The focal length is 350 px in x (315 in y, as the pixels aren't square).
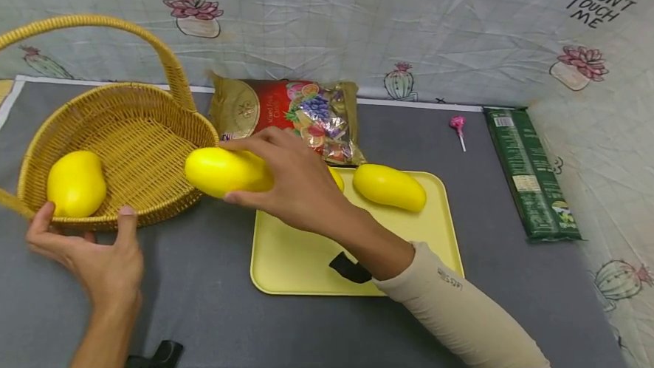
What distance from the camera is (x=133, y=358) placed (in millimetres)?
395

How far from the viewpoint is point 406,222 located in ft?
1.817

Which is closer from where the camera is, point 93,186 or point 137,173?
point 93,186

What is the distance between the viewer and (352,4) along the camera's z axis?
521 millimetres

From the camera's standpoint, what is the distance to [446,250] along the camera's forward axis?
0.536m

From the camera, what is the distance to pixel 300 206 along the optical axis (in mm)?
351

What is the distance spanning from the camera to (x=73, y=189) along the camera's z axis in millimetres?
454

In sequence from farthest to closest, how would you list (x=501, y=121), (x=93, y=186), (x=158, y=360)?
(x=501, y=121) > (x=93, y=186) > (x=158, y=360)

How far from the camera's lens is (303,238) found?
528mm

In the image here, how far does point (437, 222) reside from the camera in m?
0.558

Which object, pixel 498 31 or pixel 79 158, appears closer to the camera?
pixel 79 158

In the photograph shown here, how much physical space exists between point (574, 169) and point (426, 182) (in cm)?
25.9

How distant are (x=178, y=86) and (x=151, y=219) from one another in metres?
0.213

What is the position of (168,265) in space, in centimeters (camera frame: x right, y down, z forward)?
(-22.1, 12.5, 48.2)

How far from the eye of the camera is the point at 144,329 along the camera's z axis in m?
0.442

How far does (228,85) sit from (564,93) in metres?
0.593

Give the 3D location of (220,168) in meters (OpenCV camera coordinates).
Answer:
(-0.120, -0.020, 0.387)

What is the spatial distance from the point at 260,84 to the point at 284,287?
385 mm

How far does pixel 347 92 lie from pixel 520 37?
11.76 inches

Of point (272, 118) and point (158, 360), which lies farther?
point (272, 118)

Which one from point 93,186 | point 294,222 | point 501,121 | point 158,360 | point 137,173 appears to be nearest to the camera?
point 294,222

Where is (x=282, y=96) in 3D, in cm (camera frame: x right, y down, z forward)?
(-7.9, -17.0, 59.8)

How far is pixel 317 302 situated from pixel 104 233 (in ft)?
1.047
